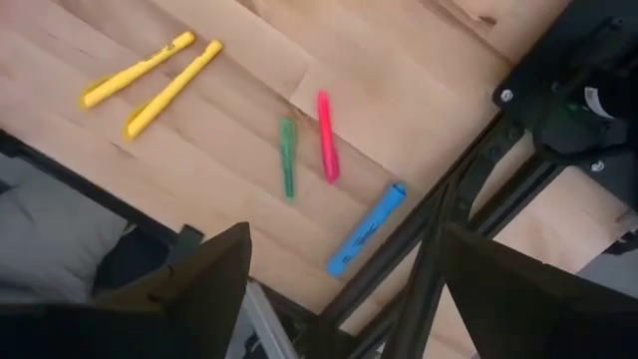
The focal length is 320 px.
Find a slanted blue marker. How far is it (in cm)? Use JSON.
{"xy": [368, 228], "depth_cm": 32.6}
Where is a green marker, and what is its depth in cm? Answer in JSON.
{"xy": [289, 158], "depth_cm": 31.8}
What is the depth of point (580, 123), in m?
0.265
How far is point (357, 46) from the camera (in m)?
0.281
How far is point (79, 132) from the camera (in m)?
0.330
